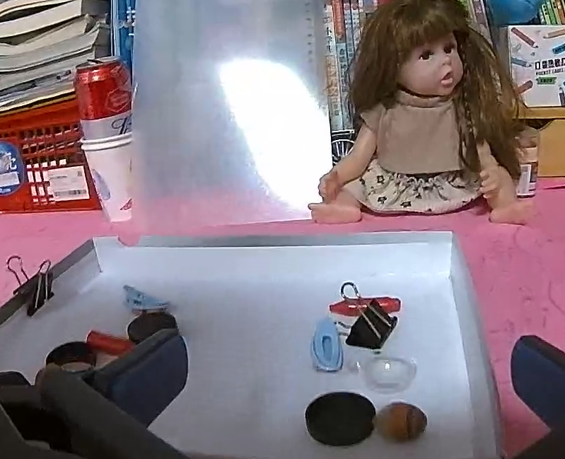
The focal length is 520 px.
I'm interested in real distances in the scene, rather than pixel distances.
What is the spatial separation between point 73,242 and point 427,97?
395 mm

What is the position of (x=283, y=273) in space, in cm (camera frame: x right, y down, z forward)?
(0.1, 3.3, 39.8)

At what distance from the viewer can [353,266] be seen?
0.387 metres

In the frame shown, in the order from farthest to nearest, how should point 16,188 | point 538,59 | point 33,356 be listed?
1. point 16,188
2. point 538,59
3. point 33,356

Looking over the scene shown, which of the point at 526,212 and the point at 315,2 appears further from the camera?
the point at 315,2

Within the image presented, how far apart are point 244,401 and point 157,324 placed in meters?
0.090

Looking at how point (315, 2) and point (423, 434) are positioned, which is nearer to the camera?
point (423, 434)

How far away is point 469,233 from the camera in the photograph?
45.5 centimetres

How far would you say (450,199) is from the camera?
518 millimetres

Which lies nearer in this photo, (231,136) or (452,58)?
(452,58)

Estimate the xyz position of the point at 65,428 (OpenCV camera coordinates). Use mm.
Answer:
(-37, 33, 78)

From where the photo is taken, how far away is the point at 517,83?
1.769 ft

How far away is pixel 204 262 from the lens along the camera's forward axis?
41.2 centimetres

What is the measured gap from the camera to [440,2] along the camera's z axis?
0.454m

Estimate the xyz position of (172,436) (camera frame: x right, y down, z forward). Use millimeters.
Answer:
(-57, 103, 248)

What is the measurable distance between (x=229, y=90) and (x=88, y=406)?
1.721ft

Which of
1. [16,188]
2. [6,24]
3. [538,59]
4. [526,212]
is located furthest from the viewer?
[16,188]

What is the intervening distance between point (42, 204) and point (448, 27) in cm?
55.6

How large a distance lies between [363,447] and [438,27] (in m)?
0.382

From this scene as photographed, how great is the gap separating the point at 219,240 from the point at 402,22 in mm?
259

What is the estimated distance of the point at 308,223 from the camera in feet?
1.733

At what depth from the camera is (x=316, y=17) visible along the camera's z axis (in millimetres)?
561

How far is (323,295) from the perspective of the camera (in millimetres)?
364
